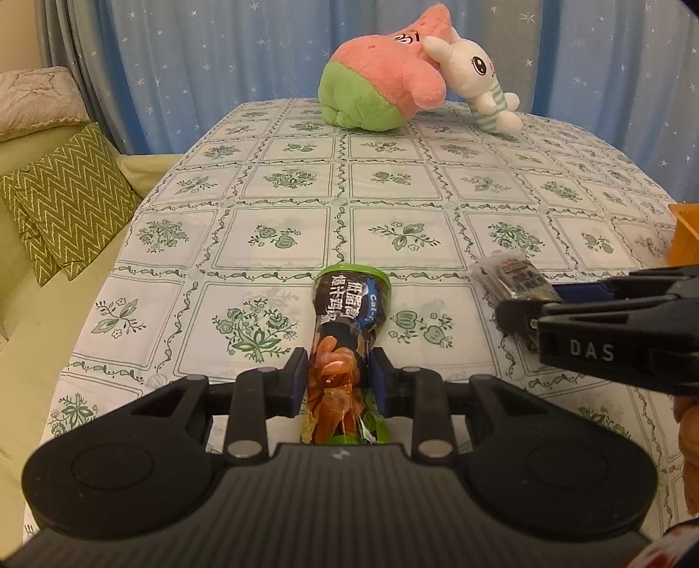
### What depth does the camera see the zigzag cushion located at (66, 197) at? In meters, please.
0.649

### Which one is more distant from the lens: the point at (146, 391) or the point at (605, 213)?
point at (605, 213)

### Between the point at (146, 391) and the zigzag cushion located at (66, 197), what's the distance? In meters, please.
0.871

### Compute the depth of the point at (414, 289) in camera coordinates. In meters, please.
0.205

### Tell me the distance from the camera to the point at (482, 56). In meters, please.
0.353

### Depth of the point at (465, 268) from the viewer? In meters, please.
0.218

